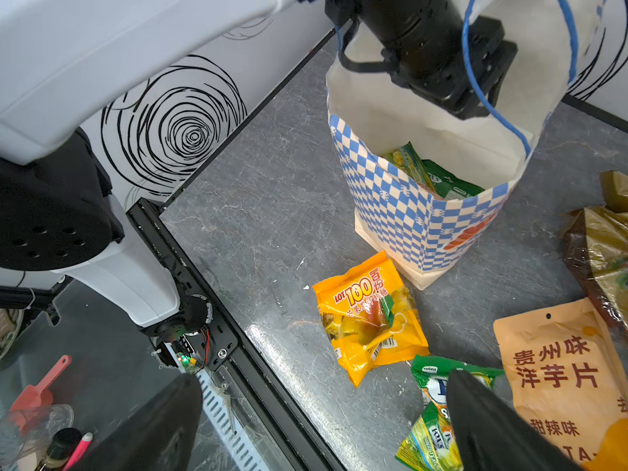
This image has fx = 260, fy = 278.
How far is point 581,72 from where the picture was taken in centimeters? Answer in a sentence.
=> The depth is 46.6 centimetres.
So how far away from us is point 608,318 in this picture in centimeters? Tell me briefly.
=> About 35.7 centimetres.
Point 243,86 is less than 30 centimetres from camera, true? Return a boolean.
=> false
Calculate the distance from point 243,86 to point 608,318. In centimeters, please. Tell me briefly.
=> Close to 78.8 centimetres.
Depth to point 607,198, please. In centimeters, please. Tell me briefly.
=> Around 38.0 centimetres.
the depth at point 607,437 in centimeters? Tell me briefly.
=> Looks like 31.1 centimetres.
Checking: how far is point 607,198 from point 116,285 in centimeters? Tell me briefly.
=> Around 66.2 centimetres, point to point.
